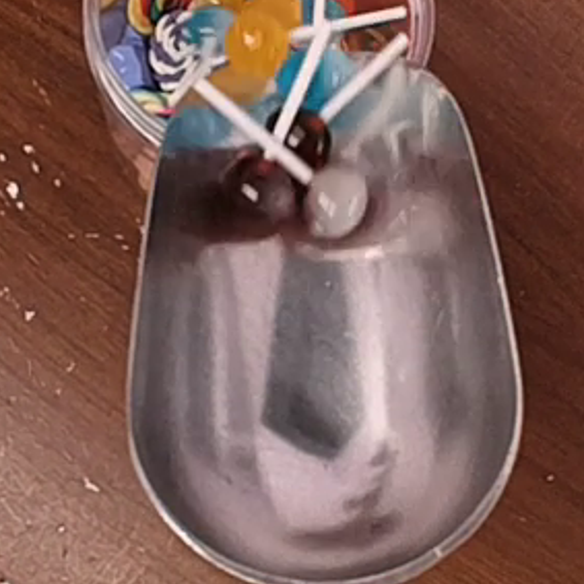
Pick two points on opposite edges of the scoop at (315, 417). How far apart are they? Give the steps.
True size: about 5.7 cm
Endpoints: (135, 456), (519, 375)
Apparent size = sqrt((519 - 135)^2 + (456 - 375)^2) = 392 px
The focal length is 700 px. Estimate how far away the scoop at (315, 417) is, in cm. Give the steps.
Distance from the camera = focal length * true size / apparent size = 700 * 5.7 / 392 = 10.2 cm
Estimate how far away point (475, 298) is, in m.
0.110
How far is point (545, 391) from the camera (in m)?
0.270
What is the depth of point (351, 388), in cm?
11.1
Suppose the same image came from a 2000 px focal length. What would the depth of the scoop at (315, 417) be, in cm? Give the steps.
Distance from the camera = focal length * true size / apparent size = 2000 * 5.7 / 392 = 29.1 cm
